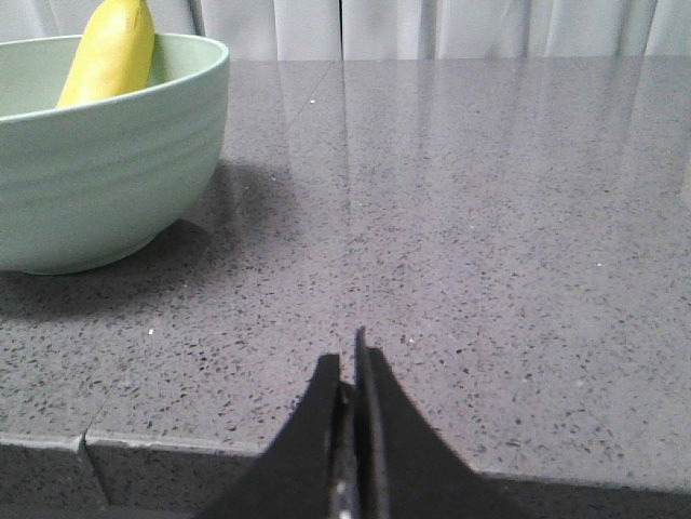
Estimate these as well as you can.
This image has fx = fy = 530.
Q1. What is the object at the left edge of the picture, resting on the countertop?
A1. A pale green bowl

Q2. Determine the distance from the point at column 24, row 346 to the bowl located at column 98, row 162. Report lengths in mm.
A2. 86

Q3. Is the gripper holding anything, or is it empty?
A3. The gripper is empty.

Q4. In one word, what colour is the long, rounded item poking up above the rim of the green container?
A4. Yellow

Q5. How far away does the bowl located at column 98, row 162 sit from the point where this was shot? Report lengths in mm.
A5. 216

